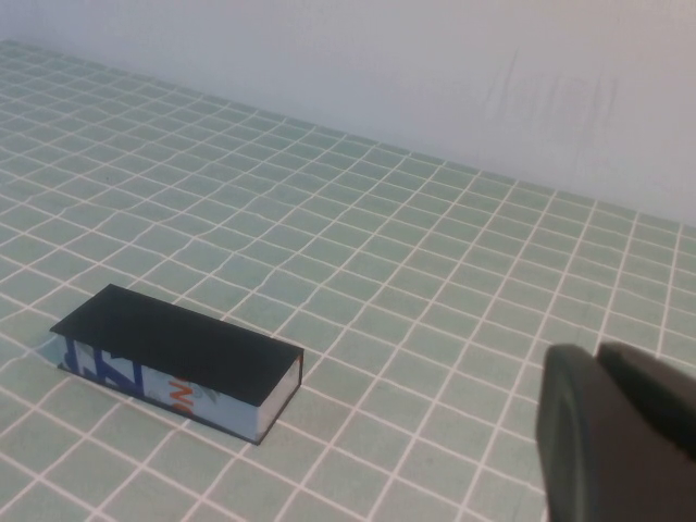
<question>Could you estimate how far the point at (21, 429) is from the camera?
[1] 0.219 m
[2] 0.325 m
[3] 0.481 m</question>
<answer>3</answer>
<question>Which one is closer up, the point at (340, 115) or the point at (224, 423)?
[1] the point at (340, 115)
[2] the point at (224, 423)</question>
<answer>2</answer>
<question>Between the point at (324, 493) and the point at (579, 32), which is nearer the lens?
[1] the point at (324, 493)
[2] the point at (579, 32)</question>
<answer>1</answer>
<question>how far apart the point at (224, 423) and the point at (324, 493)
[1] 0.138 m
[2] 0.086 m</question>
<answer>2</answer>
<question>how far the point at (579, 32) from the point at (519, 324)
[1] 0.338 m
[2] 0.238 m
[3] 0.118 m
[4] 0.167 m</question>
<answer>1</answer>
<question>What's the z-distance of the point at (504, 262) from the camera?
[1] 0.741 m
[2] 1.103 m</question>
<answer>1</answer>
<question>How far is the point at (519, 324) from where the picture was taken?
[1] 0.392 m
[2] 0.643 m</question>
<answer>2</answer>
